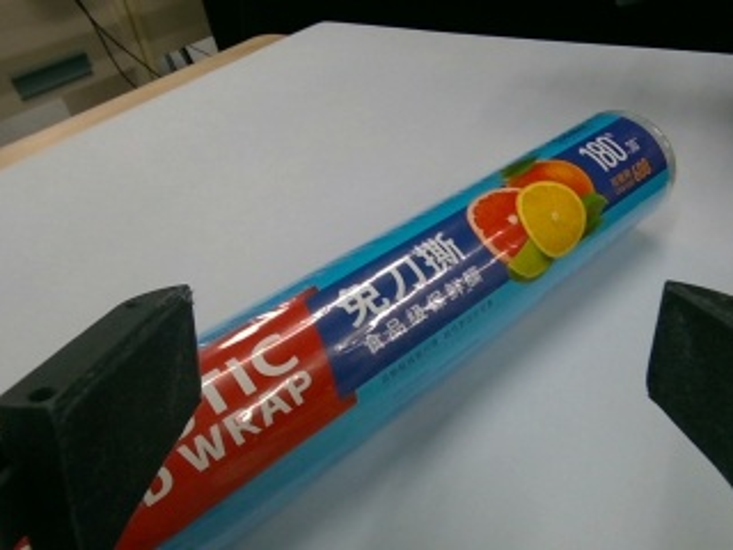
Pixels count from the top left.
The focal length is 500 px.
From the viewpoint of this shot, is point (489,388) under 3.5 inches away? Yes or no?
No

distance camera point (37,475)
2.3 inches

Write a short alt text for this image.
Gripper above a roll of food wrap on a white table

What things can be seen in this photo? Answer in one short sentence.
A roll of plastic food wrap on a white tabletop, two black gripper fingers, and some cables in the background.

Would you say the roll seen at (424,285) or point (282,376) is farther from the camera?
The roll seen at (424,285)

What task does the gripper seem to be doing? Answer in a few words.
Probably reaching to grasp the food wrap roll

